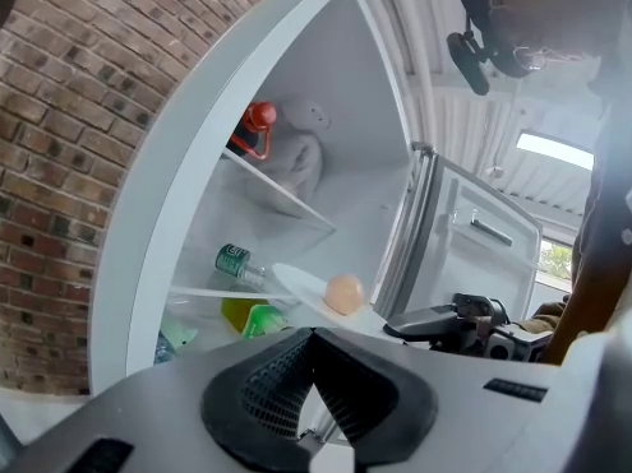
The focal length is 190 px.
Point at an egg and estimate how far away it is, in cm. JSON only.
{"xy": [345, 292], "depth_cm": 19.1}
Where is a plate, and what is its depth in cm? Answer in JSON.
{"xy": [294, 282], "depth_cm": 18.0}
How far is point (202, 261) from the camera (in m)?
0.513
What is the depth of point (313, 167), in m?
0.507
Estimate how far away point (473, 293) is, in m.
0.392
